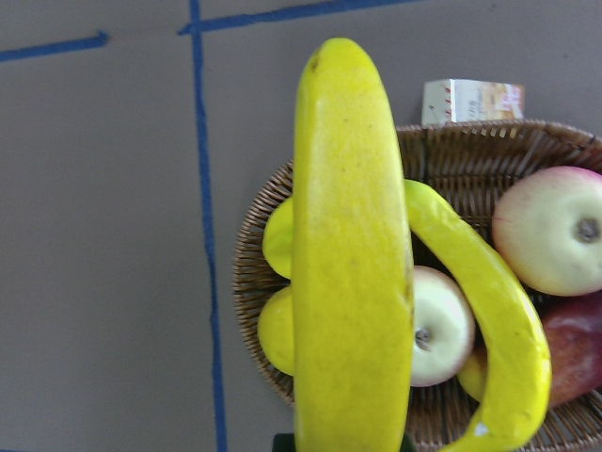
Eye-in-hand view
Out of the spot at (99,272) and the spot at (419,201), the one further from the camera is the spot at (99,272).
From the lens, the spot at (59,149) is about 16.2 in away.
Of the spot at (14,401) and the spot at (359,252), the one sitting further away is the spot at (14,401).
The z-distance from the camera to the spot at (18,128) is 16.5 in.
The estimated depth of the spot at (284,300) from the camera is 11.6 in.
